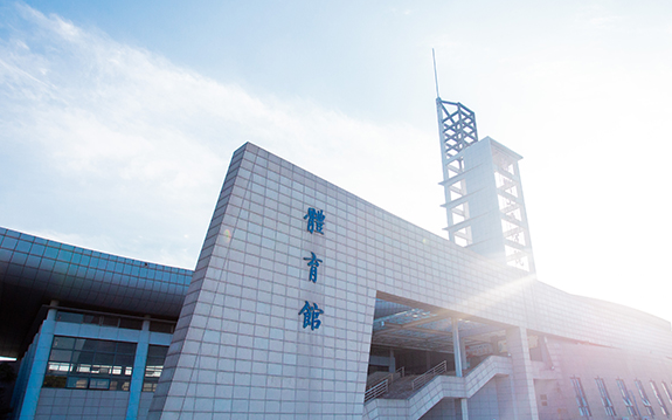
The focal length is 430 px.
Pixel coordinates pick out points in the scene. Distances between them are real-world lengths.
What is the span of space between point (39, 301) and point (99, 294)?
458cm

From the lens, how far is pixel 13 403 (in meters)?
38.6

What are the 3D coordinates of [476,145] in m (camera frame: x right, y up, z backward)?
(20.04, 9.05, -59.35)

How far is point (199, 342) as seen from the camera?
17857 mm

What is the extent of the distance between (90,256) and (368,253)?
62.0 ft

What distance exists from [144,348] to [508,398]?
2832cm

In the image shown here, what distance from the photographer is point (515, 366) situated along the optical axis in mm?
32511

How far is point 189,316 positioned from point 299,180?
29.8 feet

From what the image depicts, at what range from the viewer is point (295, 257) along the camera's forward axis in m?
21.8

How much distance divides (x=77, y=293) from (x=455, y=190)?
4727 cm

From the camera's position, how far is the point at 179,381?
17060 mm

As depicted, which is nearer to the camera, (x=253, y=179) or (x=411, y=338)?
(x=253, y=179)

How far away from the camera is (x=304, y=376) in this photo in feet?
66.3

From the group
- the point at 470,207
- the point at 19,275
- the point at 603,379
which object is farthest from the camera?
the point at 470,207

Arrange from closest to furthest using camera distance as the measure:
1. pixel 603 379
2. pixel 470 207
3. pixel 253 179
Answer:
pixel 253 179 → pixel 603 379 → pixel 470 207

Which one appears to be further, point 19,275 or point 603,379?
point 603,379

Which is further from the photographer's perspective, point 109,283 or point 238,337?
point 109,283

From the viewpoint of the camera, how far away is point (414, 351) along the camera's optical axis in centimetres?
4570

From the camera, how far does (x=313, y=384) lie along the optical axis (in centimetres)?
2041

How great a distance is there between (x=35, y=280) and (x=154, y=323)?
28.7 ft

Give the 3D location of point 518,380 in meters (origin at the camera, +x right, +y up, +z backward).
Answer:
(14.45, -13.49, -32.06)

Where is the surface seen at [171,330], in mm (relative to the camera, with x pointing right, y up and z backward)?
(-12982, -9700, -35501)

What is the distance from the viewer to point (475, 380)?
30.0 metres
